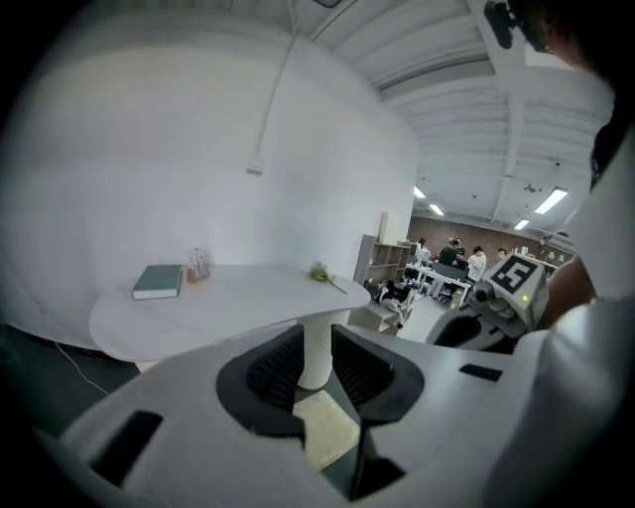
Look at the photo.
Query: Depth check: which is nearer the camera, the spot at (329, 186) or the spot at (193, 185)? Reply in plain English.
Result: The spot at (193, 185) is nearer.
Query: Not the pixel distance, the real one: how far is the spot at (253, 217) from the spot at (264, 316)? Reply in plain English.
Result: About 23.0 inches, straight-line.
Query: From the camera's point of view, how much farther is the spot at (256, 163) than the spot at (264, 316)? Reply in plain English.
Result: It's 8.5 inches farther away.
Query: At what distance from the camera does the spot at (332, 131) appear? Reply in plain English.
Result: About 38.6 inches from the camera.
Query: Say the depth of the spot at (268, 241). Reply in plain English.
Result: Maybe 37.5 inches.
